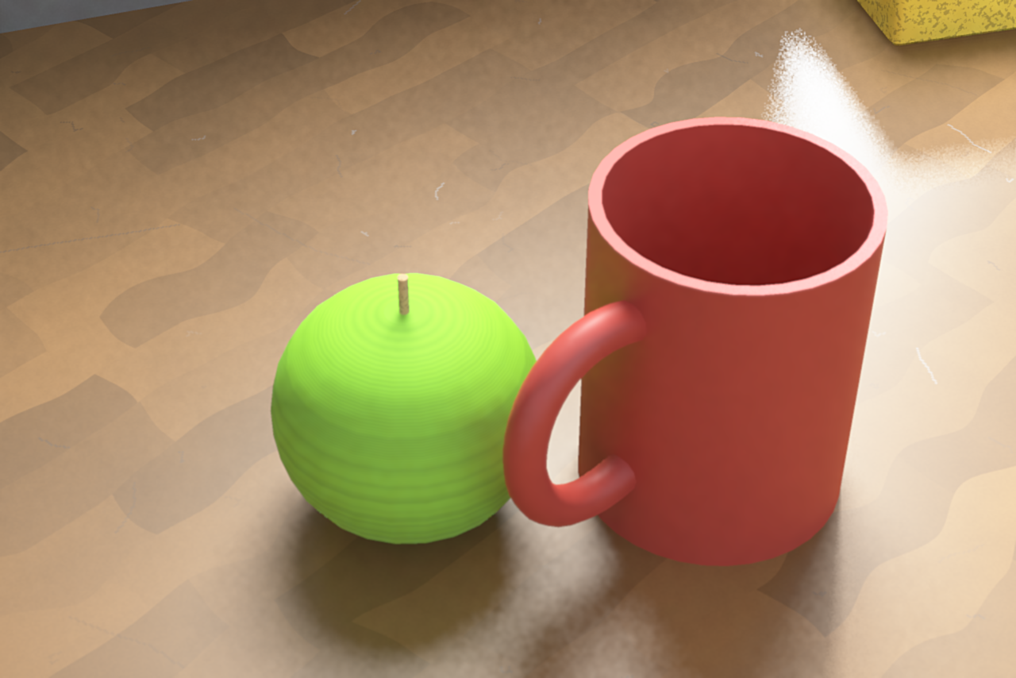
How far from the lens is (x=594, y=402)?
429 mm

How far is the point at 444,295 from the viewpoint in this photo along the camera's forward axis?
16.56 inches

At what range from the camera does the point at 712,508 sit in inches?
16.67

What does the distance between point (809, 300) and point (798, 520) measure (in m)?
0.072

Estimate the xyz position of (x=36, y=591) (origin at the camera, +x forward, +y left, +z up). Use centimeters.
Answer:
(43.0, 11.3, -6.1)

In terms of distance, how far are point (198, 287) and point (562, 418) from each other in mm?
118

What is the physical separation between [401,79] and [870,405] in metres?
0.208

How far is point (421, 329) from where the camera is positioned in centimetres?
41.0

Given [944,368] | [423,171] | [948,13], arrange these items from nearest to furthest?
[944,368] → [423,171] → [948,13]

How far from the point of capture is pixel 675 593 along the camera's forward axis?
0.430 metres

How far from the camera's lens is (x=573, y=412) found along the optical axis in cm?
47.8

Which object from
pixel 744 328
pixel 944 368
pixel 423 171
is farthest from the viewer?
pixel 423 171

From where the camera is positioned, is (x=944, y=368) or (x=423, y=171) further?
(x=423, y=171)

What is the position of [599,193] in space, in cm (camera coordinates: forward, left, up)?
(40.8, -2.1, 3.3)

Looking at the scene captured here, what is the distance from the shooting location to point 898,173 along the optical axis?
56.1cm

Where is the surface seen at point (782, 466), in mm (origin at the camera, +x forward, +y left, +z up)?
(417, -64, -30)

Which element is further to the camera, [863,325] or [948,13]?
[948,13]

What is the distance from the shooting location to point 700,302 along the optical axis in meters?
0.384

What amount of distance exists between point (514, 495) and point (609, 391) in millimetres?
37

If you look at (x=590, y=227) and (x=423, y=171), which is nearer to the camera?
(x=590, y=227)

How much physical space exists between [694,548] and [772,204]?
3.42 inches

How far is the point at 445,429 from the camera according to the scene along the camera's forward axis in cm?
40.3

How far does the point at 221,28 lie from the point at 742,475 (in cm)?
29.6
